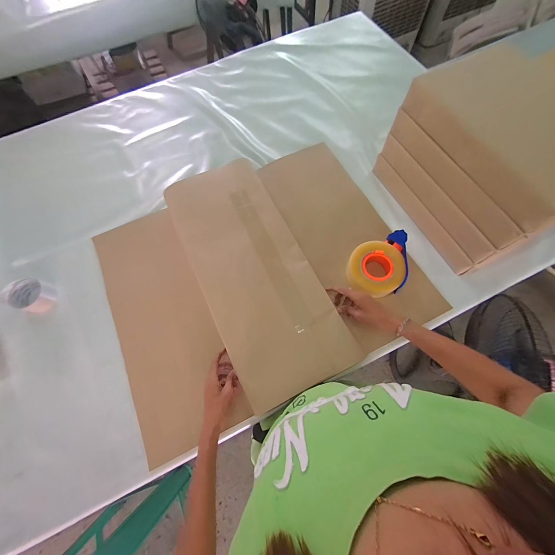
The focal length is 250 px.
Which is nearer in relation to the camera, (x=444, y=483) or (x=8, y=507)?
(x=444, y=483)

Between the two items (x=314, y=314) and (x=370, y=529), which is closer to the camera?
(x=370, y=529)

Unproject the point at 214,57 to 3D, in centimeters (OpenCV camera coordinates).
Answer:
(-38.3, -132.6, 149.4)

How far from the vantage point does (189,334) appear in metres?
0.57

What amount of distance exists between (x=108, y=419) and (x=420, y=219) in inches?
34.87

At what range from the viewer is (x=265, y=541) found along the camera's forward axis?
18.9 cm

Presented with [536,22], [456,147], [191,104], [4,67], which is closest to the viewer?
[456,147]

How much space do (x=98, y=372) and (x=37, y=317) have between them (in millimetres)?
216

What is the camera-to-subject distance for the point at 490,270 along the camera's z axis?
0.61m

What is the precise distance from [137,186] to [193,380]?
58.6cm

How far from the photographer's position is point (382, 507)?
0.590ft

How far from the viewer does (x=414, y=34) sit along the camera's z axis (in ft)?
4.66

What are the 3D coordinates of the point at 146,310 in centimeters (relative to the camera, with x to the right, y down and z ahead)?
(-30.7, 7.6, 57.9)

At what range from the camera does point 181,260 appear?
0.61 m

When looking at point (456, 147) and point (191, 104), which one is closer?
point (456, 147)

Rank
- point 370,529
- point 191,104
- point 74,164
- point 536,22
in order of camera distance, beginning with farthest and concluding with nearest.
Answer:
point 536,22 → point 191,104 → point 74,164 → point 370,529

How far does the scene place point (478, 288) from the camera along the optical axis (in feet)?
2.00

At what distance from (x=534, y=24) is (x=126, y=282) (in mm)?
1823

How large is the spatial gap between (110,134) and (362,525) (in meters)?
1.07

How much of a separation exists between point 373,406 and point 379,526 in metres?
0.13

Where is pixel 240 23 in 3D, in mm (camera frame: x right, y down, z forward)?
(-179, -1237, 1203)

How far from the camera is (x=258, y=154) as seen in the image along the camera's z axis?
2.583ft

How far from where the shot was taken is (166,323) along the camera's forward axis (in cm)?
57.4
